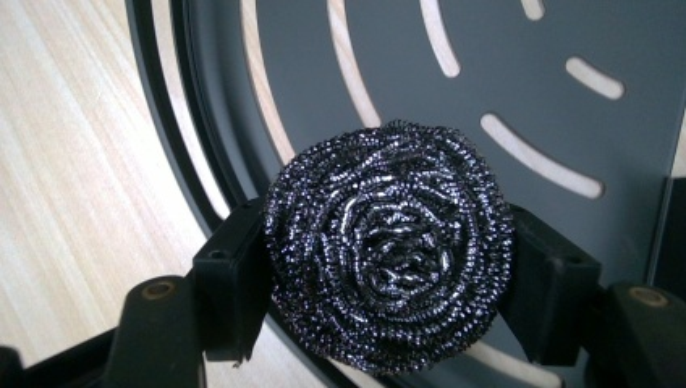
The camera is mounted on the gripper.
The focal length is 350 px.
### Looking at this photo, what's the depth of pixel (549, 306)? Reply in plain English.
Close to 6.4cm.

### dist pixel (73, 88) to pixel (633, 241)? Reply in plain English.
Just about 26.1cm.

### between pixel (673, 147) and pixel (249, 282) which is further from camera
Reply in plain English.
Pixel (673, 147) is further.

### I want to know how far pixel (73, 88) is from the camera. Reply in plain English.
Around 17.2cm.

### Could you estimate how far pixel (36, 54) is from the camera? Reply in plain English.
Its depth is about 17.4cm.

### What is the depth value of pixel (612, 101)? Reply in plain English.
Pixel (612, 101) sits about 14.1cm away.

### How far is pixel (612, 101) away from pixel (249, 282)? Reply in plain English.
Just about 15.6cm.

